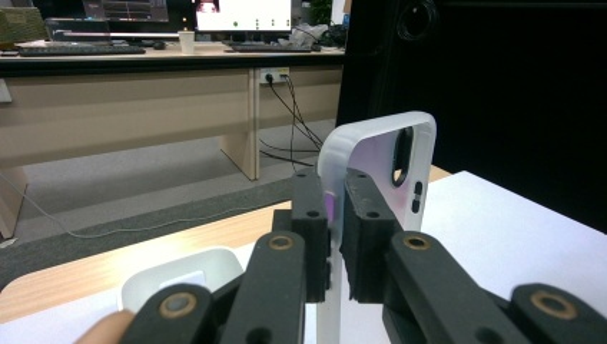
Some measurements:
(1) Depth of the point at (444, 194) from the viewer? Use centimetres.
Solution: 51.9 cm.
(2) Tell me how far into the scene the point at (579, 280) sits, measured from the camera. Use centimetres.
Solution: 33.9 cm.
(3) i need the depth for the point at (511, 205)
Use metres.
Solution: 0.466 m.
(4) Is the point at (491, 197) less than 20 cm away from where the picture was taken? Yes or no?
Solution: No.
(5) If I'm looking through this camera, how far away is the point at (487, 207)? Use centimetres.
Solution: 47.1 cm.
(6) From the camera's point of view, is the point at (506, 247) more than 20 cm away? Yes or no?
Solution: Yes.
